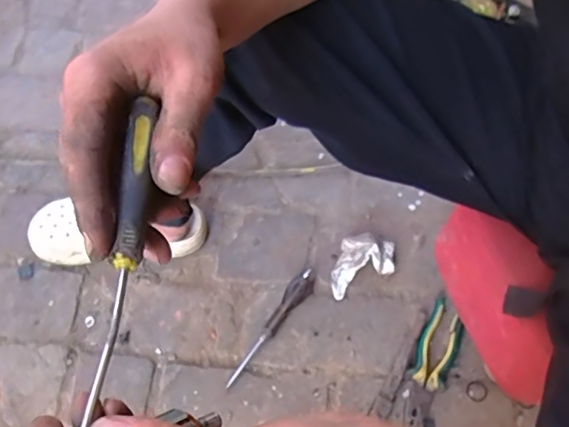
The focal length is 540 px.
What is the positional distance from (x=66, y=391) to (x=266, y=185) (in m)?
0.425

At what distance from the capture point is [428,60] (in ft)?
1.639

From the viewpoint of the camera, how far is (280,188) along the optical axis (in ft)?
2.919

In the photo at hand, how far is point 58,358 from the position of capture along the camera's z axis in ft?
2.446

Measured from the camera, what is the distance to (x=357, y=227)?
0.861m

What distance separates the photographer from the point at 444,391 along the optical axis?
73.4cm

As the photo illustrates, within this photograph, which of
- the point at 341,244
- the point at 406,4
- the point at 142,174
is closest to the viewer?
the point at 142,174

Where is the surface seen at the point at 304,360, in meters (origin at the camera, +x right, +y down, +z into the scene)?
(0.029, 0.209, 0.763)

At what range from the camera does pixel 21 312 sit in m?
0.791

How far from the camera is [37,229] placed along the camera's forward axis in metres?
0.781

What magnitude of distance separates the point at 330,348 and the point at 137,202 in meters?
0.589

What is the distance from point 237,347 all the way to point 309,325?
108mm

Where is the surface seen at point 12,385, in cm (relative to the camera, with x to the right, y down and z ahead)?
(-37.6, 23.8, 73.8)

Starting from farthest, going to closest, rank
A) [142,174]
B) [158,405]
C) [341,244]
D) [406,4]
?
[341,244]
[158,405]
[406,4]
[142,174]

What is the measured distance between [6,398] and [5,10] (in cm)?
74.4

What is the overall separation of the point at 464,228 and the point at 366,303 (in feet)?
0.707

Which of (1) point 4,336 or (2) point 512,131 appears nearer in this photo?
(2) point 512,131

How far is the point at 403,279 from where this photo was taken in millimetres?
821

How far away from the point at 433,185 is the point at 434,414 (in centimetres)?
35.2

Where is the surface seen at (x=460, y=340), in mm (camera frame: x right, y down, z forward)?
(249, 179, 766)

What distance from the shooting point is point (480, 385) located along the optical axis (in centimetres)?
74.7

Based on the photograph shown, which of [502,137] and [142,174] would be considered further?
[502,137]
